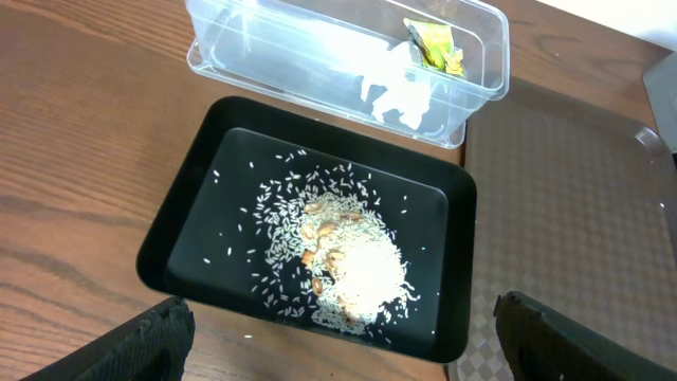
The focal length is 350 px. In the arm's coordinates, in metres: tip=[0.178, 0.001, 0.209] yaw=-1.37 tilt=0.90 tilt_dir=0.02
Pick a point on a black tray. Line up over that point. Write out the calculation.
Black tray: pixel (250, 131)
Spot straight below the gripper: (280, 335)
Error right in the image ≈ -0.046 m
Error up in the image ≈ 0.194 m
Image right, in the arm's axes = (cos(yaw), sin(yaw)) = (cos(-1.37), sin(-1.37)) = (0.199, -0.980)
Image up, in the arm's axes = (-sin(yaw), cos(yaw)) = (0.980, 0.199)
Move = error right × image right + error up × image up = -0.046 × (0.199, -0.980) + 0.194 × (0.980, 0.199) = (0.181, 0.084) m
New position = tip + move = (0.178, 0.001) + (0.181, 0.084) = (0.359, 0.085) m
Length of the move = √(0.181² + 0.084²) = 0.200 m
Lined up before moving (within 0.02 m)? 0.200 ≥ 0.02, so no
